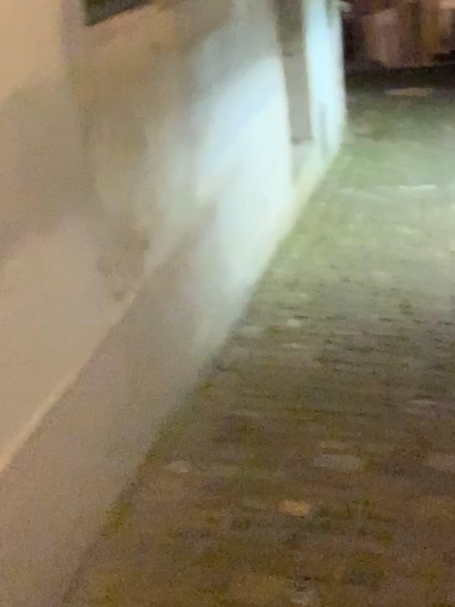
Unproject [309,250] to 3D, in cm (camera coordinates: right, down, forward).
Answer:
(33, -21, 461)

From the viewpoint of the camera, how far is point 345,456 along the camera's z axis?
2.82 metres

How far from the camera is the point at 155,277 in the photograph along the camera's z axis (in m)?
3.13

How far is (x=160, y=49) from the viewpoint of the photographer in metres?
3.27

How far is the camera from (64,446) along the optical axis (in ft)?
7.86

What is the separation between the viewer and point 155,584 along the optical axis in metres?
2.33

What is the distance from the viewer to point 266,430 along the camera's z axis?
3.01 meters

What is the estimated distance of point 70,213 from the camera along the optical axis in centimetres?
249

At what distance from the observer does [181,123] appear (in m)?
3.47

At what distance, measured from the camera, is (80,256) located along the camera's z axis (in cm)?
255
